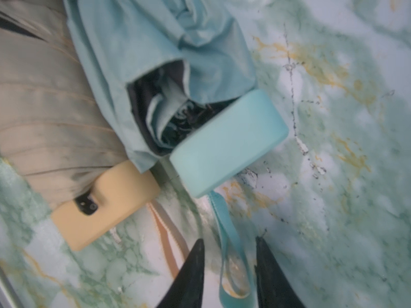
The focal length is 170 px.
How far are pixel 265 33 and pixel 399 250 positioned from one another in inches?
5.45

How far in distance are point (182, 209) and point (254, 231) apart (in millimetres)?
47

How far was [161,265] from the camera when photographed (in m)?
0.121

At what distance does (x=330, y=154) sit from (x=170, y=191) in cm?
9.9

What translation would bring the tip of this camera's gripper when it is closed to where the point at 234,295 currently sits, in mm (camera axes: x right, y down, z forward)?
(7, 34, 14)

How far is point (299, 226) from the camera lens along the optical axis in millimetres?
98

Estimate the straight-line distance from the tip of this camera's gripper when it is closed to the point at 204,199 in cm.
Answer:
2.9

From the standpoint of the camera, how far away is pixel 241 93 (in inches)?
2.63

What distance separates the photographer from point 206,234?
0.111m

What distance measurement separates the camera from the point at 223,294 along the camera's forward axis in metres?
0.111

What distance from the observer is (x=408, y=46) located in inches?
3.10

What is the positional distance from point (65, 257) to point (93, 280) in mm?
26

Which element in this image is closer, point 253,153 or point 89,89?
point 253,153

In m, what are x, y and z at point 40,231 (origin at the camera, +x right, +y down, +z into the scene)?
(-0.120, 0.053, 0.143)

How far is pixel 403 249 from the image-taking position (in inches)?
3.34

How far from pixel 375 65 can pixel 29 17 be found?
0.176 meters

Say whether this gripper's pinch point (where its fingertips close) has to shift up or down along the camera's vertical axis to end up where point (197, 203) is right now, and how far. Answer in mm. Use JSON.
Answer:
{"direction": "up", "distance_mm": 19}

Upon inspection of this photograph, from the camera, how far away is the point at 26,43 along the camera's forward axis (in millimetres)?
87

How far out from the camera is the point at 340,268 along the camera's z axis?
9.3cm

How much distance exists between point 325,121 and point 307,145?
0.64 inches

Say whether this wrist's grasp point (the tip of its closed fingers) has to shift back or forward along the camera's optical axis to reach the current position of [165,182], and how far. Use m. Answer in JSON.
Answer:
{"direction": "forward", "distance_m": 0.021}

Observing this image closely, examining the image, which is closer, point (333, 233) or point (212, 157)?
point (212, 157)

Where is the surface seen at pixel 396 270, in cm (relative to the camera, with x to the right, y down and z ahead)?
(10.8, 6.2, 8.6)

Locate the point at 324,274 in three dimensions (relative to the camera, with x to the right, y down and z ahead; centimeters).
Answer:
(7.1, 6.7, 9.6)

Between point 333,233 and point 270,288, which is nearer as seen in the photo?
point 270,288
